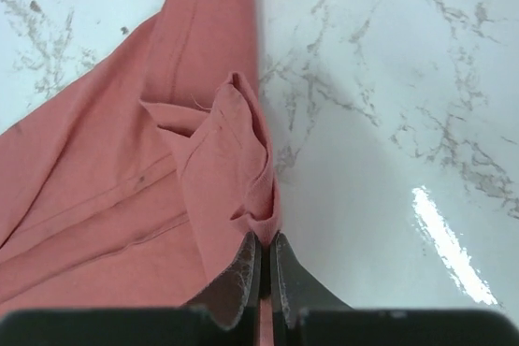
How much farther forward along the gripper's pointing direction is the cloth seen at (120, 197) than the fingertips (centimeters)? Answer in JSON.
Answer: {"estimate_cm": 8.7}
